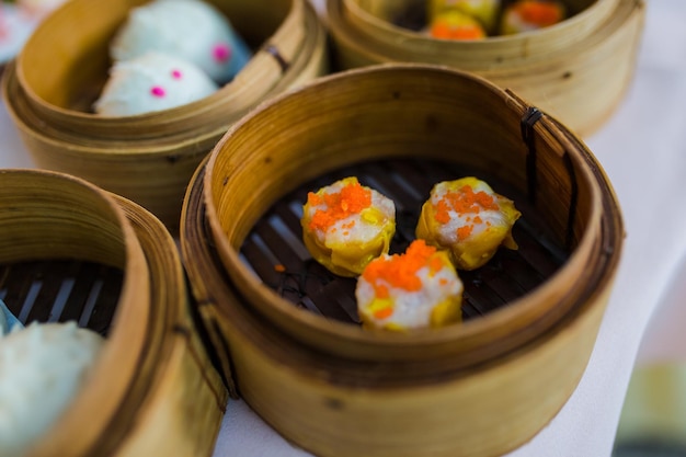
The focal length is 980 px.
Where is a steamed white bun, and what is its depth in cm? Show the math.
Location: (151, 86)
Edge pixels: (95, 101), (207, 77)
Apparent span = √((207 − 95)² + (101 − 77)²) = 115 px
Actual span ≈ 5.7 cm
Depth = focal length × actual span / apparent span = 980 × 5.7 / 115 = 48.6 cm
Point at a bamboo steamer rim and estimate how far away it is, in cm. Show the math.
Location: (391, 340)
Edge pixels: (217, 248), (585, 261)
Apparent span = √((585 − 217)² + (261 − 248)²) = 368 px
Actual span ≈ 13.4 cm
Depth = focal length × actual span / apparent span = 980 × 13.4 / 368 = 35.7 cm
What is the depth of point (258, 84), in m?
0.483
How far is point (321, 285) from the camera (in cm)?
45.2
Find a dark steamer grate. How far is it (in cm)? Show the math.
Location: (408, 201)
Edge pixels: (243, 244), (557, 244)
Apparent span = 557 − 243 = 314 px
Actual span ≈ 14.6 cm
Depth = focal length × actual span / apparent span = 980 × 14.6 / 314 = 45.6 cm
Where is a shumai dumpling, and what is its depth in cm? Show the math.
Location: (410, 290)
Edge pixels: (356, 298), (461, 282)
Apparent span = √((461 − 356)² + (298 − 282)²) = 106 px
Actual span ≈ 4.3 cm
Depth = focal length × actual span / apparent span = 980 × 4.3 / 106 = 39.8 cm
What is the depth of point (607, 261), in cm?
38.0
